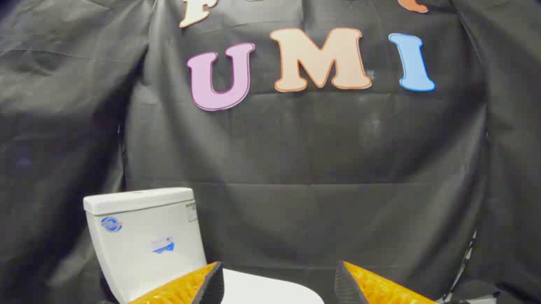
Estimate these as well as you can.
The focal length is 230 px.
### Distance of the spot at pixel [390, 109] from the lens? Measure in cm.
about 73.6cm

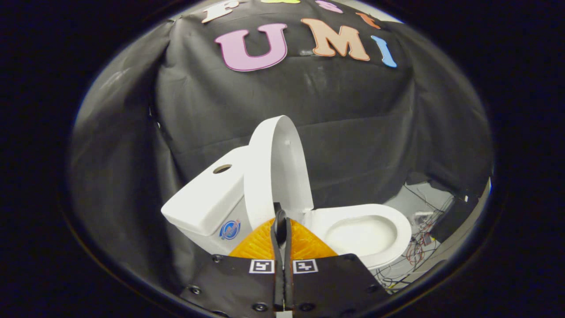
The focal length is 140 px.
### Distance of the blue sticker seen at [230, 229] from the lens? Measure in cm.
about 19.6cm

